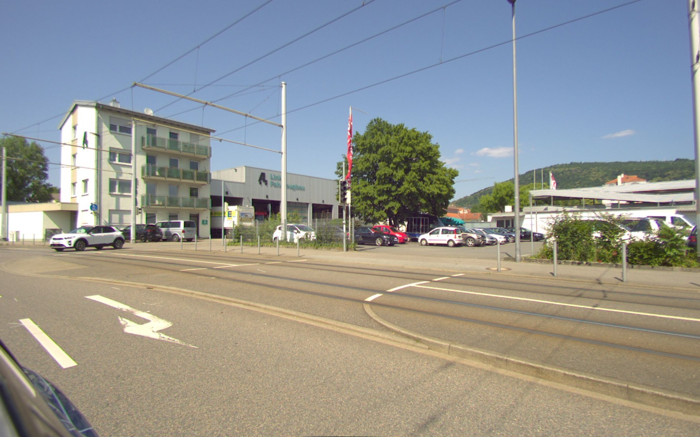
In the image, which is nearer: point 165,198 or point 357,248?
point 357,248

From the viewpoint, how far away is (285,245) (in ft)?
69.1

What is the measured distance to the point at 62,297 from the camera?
7741 mm

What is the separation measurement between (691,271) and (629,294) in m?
4.74

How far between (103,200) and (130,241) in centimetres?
597

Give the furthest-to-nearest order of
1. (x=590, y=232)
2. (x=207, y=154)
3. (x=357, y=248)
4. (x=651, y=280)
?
(x=207, y=154) > (x=357, y=248) > (x=590, y=232) > (x=651, y=280)

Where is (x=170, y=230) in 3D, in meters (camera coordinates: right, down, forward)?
(-15.84, 1.16, 33.04)

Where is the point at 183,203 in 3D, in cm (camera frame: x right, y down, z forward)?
(-1673, -137, 3789)

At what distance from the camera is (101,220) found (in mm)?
32196

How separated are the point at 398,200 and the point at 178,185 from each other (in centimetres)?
2259

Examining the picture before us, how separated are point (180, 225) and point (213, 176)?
1712 cm

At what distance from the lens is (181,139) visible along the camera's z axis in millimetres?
38094

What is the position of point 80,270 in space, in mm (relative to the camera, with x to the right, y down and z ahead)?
(-8978, 1757, 12382)

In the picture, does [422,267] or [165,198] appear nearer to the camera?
[422,267]

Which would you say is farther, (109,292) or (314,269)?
(314,269)

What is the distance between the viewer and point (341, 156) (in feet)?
132

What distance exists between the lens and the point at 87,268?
504 inches

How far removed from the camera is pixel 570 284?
341 inches

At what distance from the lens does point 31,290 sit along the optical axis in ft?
28.7

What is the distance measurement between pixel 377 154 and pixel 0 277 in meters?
27.9

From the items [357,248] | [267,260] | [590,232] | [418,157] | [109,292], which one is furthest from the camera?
[418,157]

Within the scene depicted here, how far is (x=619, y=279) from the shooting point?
8.86m

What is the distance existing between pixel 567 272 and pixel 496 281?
304 centimetres
